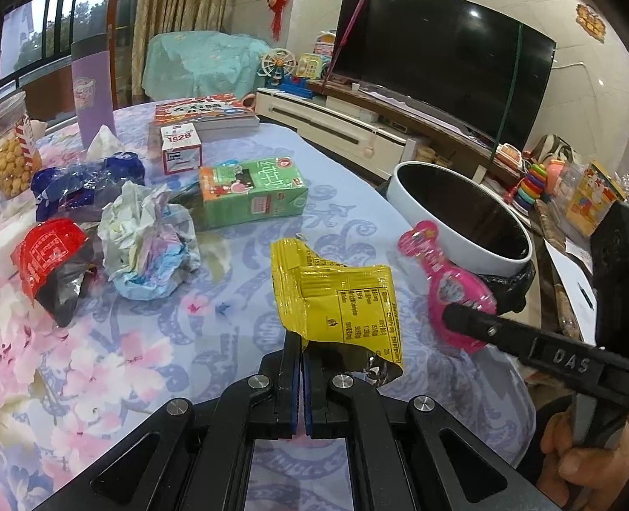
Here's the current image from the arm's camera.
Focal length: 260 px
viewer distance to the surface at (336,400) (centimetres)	7.2
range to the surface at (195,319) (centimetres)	14.1
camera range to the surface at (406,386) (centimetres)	13.5
